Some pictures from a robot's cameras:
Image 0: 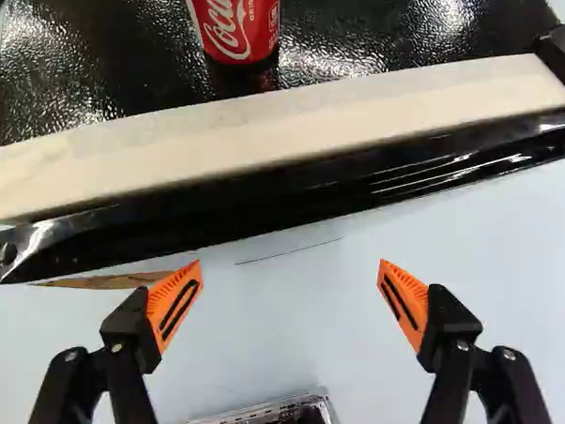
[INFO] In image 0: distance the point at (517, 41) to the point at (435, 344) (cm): 25
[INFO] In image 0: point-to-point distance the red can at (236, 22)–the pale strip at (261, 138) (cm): 7
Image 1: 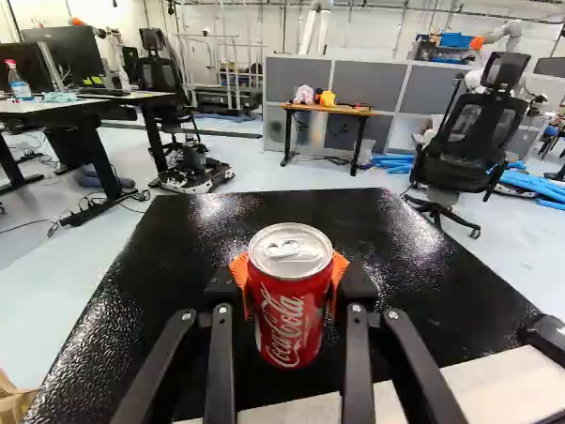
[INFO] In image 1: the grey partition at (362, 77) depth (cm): 260
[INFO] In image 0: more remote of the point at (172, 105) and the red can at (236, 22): point at (172, 105)
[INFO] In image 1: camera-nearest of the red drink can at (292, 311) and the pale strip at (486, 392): red drink can
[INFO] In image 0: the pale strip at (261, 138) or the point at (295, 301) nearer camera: pale strip at (261, 138)
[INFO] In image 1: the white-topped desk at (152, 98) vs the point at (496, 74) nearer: point at (496, 74)
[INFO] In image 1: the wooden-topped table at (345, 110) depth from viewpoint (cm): 233
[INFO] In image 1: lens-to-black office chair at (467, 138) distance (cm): 139
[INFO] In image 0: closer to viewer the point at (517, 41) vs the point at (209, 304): point at (517, 41)
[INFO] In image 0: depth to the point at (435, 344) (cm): 11
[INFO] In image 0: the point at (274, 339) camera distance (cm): 84
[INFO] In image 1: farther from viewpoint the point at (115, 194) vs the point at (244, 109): point at (244, 109)
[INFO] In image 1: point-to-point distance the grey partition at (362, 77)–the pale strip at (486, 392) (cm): 307
